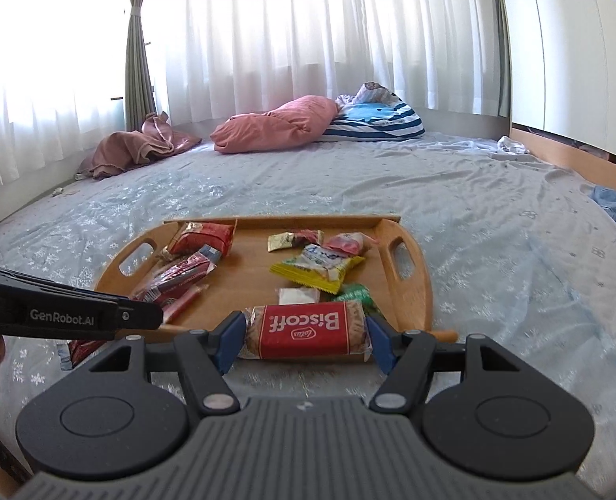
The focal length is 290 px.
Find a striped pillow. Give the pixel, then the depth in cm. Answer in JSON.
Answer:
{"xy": [376, 121], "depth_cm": 121.2}

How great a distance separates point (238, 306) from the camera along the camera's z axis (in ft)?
0.922

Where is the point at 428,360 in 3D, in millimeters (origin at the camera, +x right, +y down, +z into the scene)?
(33, 31, 73)

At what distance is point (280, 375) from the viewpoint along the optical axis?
0.212 meters

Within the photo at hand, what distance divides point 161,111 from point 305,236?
1765mm

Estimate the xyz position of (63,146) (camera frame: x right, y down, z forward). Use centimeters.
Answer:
(-123.9, -51.6, 103.6)

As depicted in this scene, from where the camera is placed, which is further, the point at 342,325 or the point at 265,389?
the point at 265,389

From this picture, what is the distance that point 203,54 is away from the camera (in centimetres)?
143.8

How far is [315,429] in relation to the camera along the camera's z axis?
4.8cm

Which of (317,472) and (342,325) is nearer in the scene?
(317,472)

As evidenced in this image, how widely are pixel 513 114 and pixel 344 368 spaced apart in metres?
1.678

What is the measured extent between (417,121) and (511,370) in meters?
1.348

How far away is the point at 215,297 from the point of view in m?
0.297

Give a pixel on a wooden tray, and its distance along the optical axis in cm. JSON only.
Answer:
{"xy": [412, 279], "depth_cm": 27.3}

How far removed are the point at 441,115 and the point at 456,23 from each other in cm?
60.9

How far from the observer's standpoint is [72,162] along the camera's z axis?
1.149 meters

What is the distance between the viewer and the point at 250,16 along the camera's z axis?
1295 mm

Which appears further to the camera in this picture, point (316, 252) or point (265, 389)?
point (316, 252)

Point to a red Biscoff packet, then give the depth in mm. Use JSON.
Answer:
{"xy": [305, 330], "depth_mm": 134}

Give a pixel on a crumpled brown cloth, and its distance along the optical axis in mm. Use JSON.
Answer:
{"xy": [136, 148], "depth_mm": 1129}

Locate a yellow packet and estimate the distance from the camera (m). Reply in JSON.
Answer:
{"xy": [321, 267], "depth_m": 0.299}

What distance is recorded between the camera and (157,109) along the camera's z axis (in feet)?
5.180

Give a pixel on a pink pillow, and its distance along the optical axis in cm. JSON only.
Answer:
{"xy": [278, 123], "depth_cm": 108.7}
